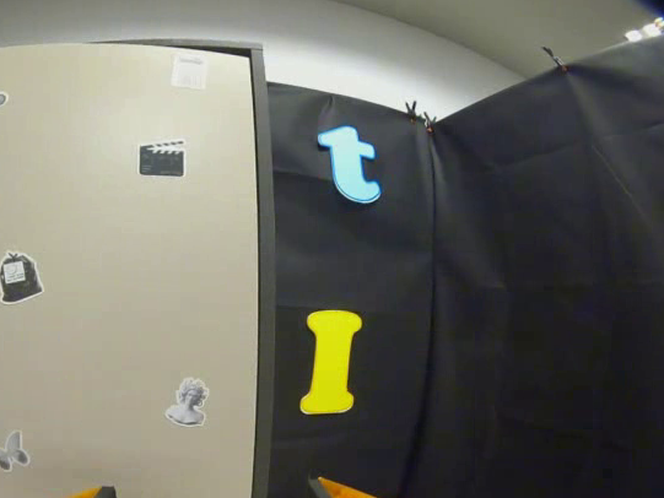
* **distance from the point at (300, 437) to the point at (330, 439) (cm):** 9
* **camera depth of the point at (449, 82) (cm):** 154
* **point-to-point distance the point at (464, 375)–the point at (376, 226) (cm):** 49
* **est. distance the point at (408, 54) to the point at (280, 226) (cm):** 116
